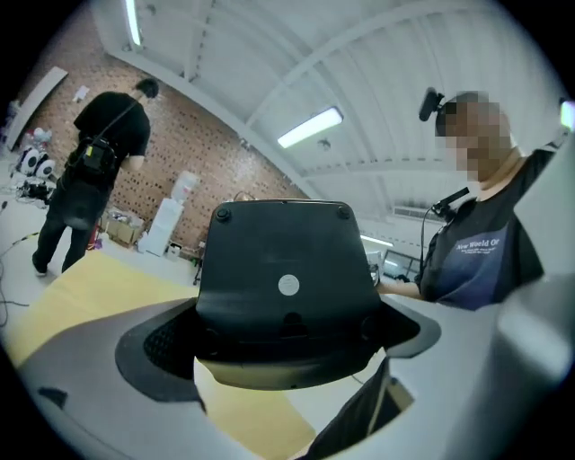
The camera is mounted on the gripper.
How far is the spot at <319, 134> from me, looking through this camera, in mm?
It's roughly 2040 mm from the lens.

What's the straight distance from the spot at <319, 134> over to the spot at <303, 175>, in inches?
I'd say 51.7 in.

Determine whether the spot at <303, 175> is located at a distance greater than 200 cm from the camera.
Yes.

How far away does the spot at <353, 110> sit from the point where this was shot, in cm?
135.5 cm, roughly.

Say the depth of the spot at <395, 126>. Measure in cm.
Somewhere near 121.6 cm.

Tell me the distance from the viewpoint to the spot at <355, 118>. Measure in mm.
About 1441 mm.

